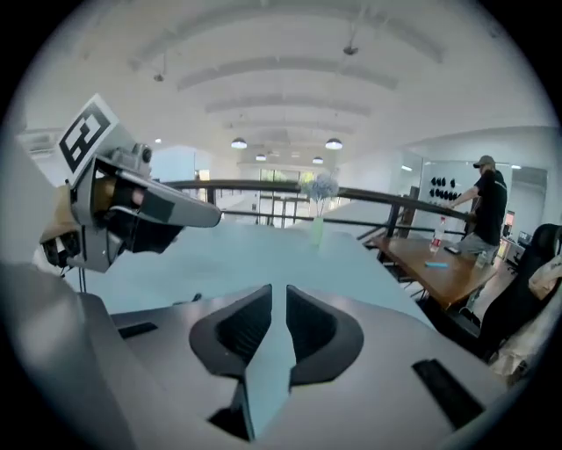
The camera depth at the spot at (178, 295) is 25.4 centimetres.
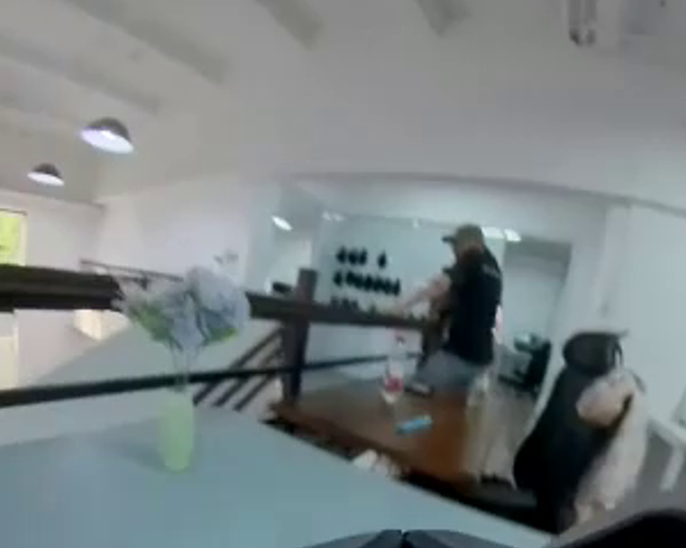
The camera depth at the spot at (482, 345) is 181.8 centimetres.
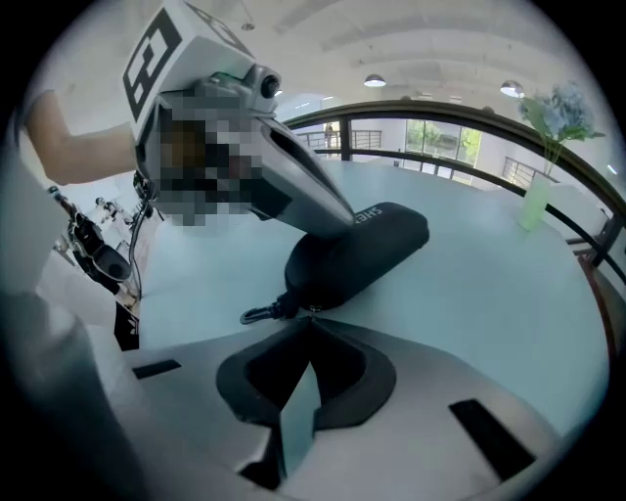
The camera depth at the spot at (451, 236) is 17.2 centimetres.
